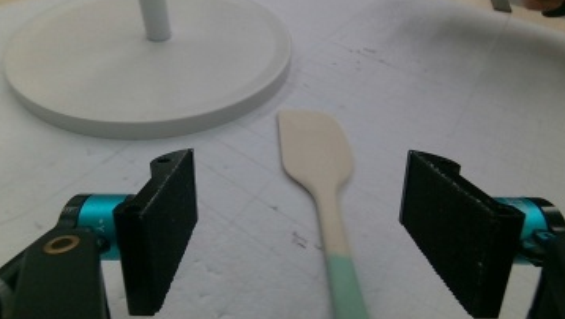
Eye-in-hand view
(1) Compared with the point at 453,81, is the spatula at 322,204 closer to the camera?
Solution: yes
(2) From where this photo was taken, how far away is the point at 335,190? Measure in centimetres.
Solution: 18.8 cm
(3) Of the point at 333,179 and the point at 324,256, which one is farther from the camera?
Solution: the point at 333,179
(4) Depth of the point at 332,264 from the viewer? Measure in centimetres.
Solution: 15.8 cm
